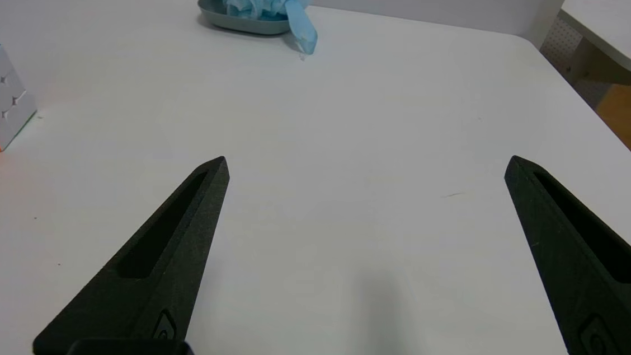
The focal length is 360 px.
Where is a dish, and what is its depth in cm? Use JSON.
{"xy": [226, 20], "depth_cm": 44.8}
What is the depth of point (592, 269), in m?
0.075
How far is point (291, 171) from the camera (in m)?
0.281
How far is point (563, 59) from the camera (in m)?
0.859
